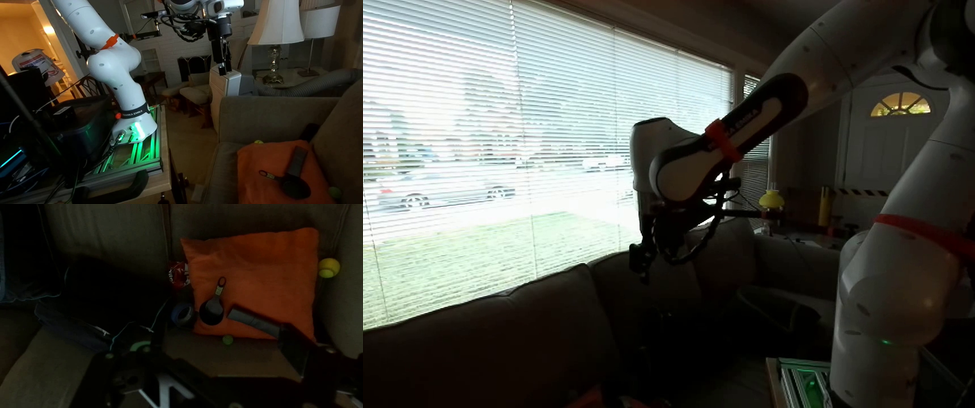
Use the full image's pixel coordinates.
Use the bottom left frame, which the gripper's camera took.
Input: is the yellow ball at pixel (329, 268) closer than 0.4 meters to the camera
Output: no
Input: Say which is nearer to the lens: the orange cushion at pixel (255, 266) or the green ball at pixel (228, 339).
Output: The orange cushion.
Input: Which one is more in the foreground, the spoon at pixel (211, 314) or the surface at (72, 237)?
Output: The nearer one is the spoon at pixel (211, 314).
